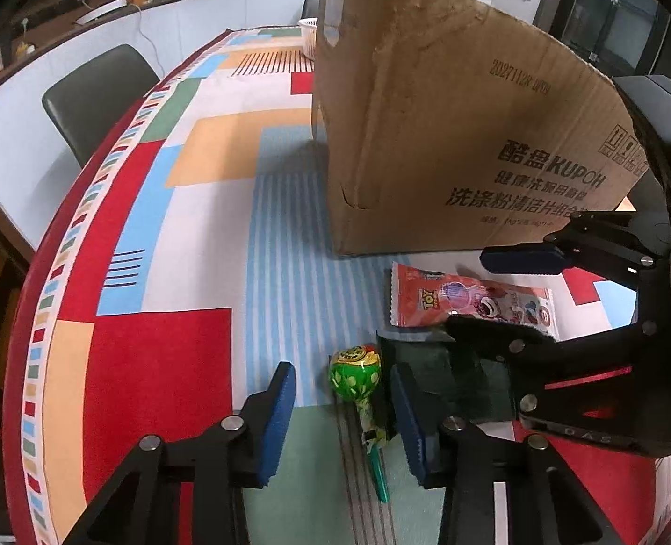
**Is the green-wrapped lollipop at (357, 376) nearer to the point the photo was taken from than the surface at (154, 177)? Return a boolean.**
True

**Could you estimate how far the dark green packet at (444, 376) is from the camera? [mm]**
131 mm.

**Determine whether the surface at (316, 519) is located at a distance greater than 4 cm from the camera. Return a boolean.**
True

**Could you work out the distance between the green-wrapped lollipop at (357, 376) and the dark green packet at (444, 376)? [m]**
0.051 m.

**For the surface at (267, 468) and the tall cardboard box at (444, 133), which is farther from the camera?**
The tall cardboard box at (444, 133).

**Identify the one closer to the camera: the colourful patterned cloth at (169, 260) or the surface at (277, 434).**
The surface at (277, 434).

